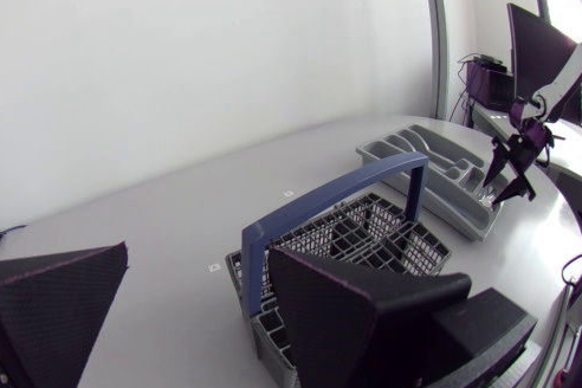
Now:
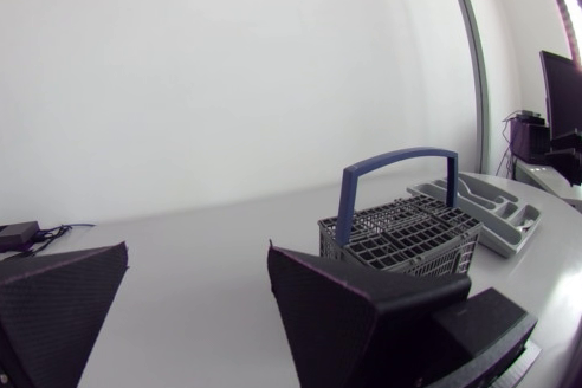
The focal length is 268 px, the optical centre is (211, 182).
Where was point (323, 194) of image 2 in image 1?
[260, 155]
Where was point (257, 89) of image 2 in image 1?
[172, 46]
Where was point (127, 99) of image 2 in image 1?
[26, 86]
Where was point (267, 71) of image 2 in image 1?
[183, 24]
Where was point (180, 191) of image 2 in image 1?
[101, 173]
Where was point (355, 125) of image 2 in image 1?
[292, 74]
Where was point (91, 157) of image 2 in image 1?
[4, 157]
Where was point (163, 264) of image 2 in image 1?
hidden
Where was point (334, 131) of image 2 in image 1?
[267, 83]
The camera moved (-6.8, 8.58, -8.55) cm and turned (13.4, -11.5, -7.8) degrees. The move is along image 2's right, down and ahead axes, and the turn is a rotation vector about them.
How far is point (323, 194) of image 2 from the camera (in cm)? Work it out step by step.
In image 1: (260, 155)
Lens distortion: too large to triangulate
Depth by eye ~ 77.7 cm
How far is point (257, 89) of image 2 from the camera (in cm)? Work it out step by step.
In image 1: (172, 46)
Lens distortion: too large to triangulate
Depth by eye ~ 75.9 cm
